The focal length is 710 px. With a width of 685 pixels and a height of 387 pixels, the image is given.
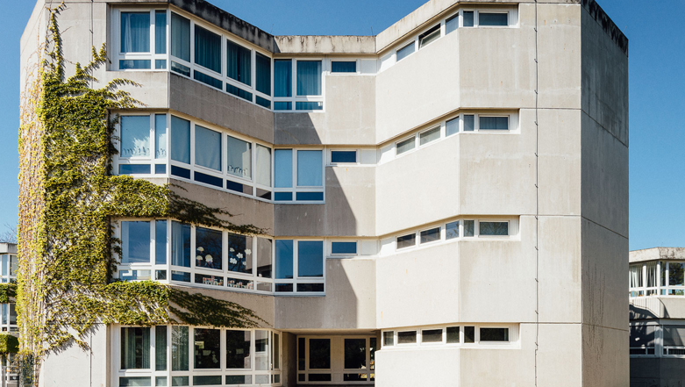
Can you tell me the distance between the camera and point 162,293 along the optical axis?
1703cm

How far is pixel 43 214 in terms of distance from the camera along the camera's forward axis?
57.4 feet

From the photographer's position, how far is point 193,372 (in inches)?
692

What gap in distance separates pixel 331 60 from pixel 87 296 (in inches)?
380

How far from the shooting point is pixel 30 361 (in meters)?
17.6

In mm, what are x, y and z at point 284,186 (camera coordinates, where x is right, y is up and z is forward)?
(-1693, 206, 20684)

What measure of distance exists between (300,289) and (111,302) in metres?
5.35

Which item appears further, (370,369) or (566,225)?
(370,369)

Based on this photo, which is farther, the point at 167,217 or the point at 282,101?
the point at 282,101

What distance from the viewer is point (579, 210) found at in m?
17.4

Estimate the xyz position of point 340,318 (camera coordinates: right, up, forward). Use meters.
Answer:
(-0.05, -3.51, 19.84)

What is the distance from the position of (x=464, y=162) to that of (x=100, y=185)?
8.99 metres

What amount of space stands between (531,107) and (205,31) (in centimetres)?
885

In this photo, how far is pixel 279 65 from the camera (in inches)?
839

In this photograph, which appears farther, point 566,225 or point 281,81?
point 281,81

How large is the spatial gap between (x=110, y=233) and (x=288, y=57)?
7.53 metres

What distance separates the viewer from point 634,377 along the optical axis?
27956mm

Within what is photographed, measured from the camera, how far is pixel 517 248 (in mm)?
17248

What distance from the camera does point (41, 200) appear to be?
1766cm

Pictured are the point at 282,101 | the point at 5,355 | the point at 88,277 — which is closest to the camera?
the point at 88,277

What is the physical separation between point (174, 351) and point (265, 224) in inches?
176

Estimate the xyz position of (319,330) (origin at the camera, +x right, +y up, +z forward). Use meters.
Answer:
(-0.65, -3.90, 20.20)

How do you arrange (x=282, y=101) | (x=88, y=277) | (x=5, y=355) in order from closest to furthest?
(x=88, y=277) < (x=282, y=101) < (x=5, y=355)
